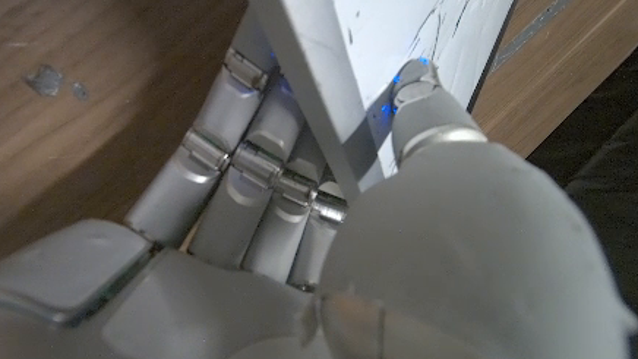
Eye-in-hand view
I'd like to know the distance between the spot at pixel (269, 126) and the spot at pixel (239, 128). Measure in cm. A rough figure will do. Reply in plain English.
Measured point to point, the spot at pixel (269, 126) and the spot at pixel (239, 128) are 1 centimetre apart.

how far apart the spot at pixel (160, 82) and the spot at pixel (5, 110)
Measure in cm. A rough figure will do. Reply in plain English.
The segment joining the spot at pixel (160, 82) and the spot at pixel (5, 110) has a length of 7 centimetres.

Which one is deeper in the image, the spot at pixel (269, 126) or the spot at pixel (5, 110)? Reply in plain English.
For the spot at pixel (5, 110) versus the spot at pixel (269, 126), the deeper object is the spot at pixel (5, 110).

What is the depth value of the spot at pixel (239, 128) in cm? A rough figure will do. Reply in plain English.
From the viewpoint of this photo, the spot at pixel (239, 128) is 10 centimetres away.

What's the z-distance of the spot at pixel (169, 62) from the camera in cm? A rough figure will do. Reply in plain English.
The depth of the spot at pixel (169, 62) is 17 centimetres.

what is distance of the spot at pixel (296, 198) to the camera
Measure in cm. A rough figure will do. Reply in plain English.
From the lens, the spot at pixel (296, 198) is about 11 centimetres away.

